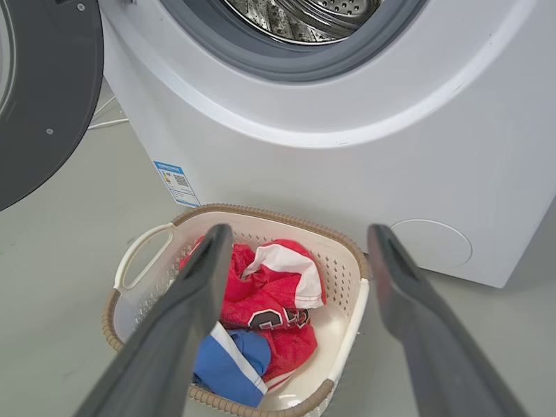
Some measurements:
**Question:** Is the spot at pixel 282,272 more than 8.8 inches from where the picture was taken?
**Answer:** yes

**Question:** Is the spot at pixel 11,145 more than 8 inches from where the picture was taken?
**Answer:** yes

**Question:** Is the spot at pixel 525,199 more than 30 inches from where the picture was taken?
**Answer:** no

